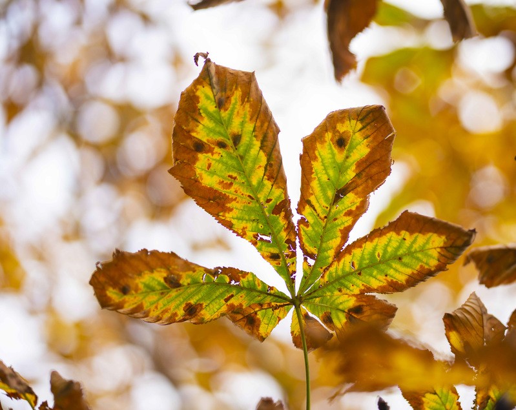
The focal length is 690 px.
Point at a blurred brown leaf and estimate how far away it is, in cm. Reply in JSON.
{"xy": [386, 363], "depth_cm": 38.8}
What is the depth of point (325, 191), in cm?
42.2
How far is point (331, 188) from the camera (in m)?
0.421
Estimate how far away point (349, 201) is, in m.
0.420
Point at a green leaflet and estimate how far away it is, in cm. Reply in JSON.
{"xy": [236, 161], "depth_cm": 41.4}
